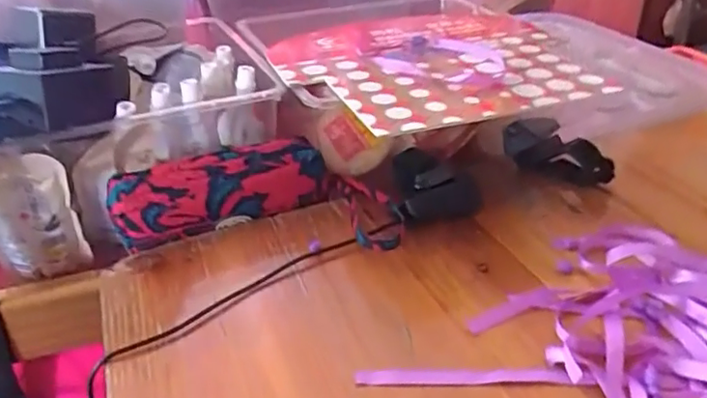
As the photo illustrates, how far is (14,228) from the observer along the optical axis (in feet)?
1.638

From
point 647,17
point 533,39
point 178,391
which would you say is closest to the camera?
point 178,391

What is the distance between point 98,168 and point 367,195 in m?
0.238

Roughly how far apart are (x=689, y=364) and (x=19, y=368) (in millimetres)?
534

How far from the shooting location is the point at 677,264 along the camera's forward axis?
1.394ft

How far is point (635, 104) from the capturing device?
29.52 inches

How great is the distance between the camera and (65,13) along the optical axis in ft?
1.897

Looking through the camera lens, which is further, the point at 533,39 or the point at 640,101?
the point at 640,101

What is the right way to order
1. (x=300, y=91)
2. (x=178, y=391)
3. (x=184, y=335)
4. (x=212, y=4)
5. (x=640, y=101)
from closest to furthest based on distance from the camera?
(x=178, y=391) < (x=184, y=335) < (x=300, y=91) < (x=640, y=101) < (x=212, y=4)

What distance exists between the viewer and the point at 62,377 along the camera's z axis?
554 millimetres

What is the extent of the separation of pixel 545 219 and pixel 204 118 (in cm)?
31.7

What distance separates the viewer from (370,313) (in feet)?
1.368

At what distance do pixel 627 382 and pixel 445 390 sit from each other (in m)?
0.106

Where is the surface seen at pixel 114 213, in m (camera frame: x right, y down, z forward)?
(-0.190, 0.012, 0.469)

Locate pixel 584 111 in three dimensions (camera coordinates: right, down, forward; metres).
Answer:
(0.294, -0.111, 0.751)

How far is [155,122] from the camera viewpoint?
1.662 ft

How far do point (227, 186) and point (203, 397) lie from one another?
0.191 meters

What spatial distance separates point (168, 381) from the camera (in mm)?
381

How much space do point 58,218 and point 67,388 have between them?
0.172 metres

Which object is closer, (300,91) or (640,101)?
(300,91)

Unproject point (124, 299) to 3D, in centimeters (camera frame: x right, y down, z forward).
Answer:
(-17.1, 7.5, 44.0)

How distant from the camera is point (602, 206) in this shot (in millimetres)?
530

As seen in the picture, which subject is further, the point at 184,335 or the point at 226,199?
the point at 226,199
